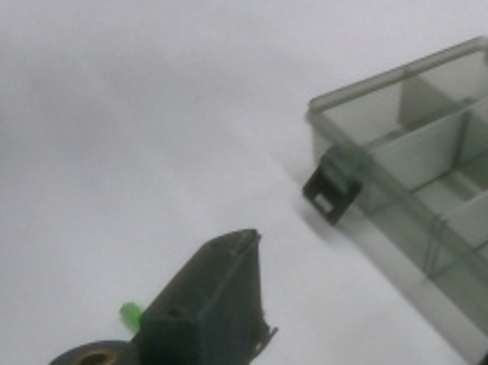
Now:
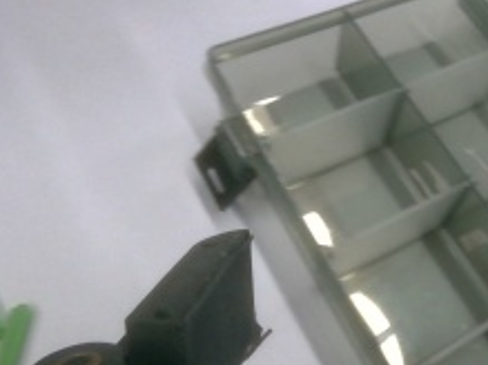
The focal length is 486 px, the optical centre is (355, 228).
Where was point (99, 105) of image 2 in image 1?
[213, 169]
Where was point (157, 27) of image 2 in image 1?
[249, 113]
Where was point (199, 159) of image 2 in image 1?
[306, 189]
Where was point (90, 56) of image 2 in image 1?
[200, 137]
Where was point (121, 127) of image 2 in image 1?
[234, 182]
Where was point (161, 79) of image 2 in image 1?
[259, 146]
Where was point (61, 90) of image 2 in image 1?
[181, 162]
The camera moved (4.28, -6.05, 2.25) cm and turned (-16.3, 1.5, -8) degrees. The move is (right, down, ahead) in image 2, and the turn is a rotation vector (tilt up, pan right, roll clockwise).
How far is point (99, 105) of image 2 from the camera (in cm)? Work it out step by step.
Same point in image 1: (213, 169)
Lens distortion: small
With the camera's turn undone = (213, 169) rotated by (16.3, -1.5, 8) degrees = (207, -4)
Parallax in y = -4 − 105 = -109 px
Pixels from centre = -4 − 228 = -232 px
Depth = (focal length × move down − pixels from centre × move ahead) / parallax = (486 × (-6.05) − (-232) × 2.25) / (-109) = (-2940.3 − (-522)) / (-109) = -2418.3 / (-109) = 22.2 cm
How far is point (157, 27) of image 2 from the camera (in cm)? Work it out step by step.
Same point in image 1: (249, 113)
Lens distortion: small
With the camera's turn undone = (249, 113) rotated by (16.3, -1.5, 8) degrees = (251, -66)
Parallax in x = 251 − 157 = 94 px
Pixels from centre = 251 − 355 = -104 px
Depth = (focal length × move right − pixels from centre × move ahead) / parallax = (486 × 4.28 − (-104) × 2.25) / 94 = (2080.08 − (-234)) / 94 = 2314.08 / 94 = 24.6 cm
